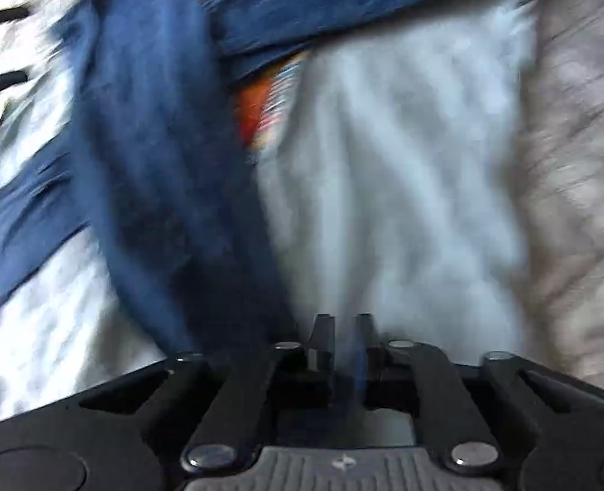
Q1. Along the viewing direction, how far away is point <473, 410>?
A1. about 67 mm

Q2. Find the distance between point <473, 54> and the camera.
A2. about 189 mm

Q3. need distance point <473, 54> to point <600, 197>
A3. about 90 mm

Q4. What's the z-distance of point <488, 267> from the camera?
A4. about 150 mm

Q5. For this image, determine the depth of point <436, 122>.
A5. about 180 mm

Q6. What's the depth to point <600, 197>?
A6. about 151 mm

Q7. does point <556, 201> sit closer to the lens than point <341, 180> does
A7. yes

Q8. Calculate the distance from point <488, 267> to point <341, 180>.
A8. about 70 mm

